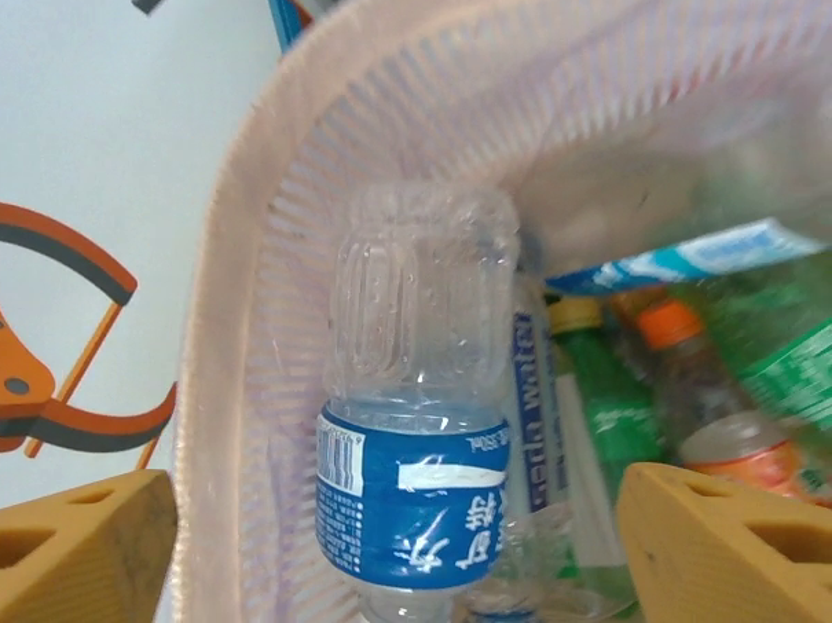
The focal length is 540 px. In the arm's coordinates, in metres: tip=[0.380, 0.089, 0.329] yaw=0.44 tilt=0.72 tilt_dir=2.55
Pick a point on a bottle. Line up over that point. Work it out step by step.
Bottle: pixel (411, 433)
Going straight down, the gripper lands at: (504, 444)
Gap right in the image ≈ -0.022 m
Gap up in the image ≈ 0.005 m
Image right, in the arm's axes = (cos(yaw), sin(yaw)) = (cos(0.44), sin(0.44)) = (0.905, 0.426)
Image up, in the arm's axes = (-sin(yaw), cos(yaw)) = (-0.426, 0.905)
Move = gap right × image right + gap up × image up = -0.022 × (0.905, 0.426) + 0.005 × (-0.426, 0.905) = (-0.022, -0.005) m
Goal = tip + move = (0.380, 0.089) + (-0.022, -0.005) = (0.358, 0.084) m
Distance to move = √((-0.022)² + (-0.005)²) = 0.023 m
Lined up before the move (within 0.02 m)? 0.023 ≥ 0.02, so no
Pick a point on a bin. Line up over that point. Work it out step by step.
Bin: pixel (576, 87)
Going straight down, the gripper lands at: (504, 444)
Gap right in the image ≈ 0.029 m
Gap up in the image ≈ 0.113 m
Image right, in the arm's axes = (cos(yaw), sin(yaw)) = (cos(0.44), sin(0.44)) = (0.905, 0.426)
Image up, in the arm's axes = (-sin(yaw), cos(yaw)) = (-0.426, 0.905)
Move = gap right × image right + gap up × image up = 0.029 × (0.905, 0.426) + 0.113 × (-0.426, 0.905) = (-0.022, 0.115) m
Goal = tip + move = (0.380, 0.089) + (-0.022, 0.115) = (0.358, 0.204) m
Distance to move = √((-0.022)² + 0.115²) = 0.117 m
Lined up before the move (within 0.02 m)? 0.117 ≥ 0.02, so no
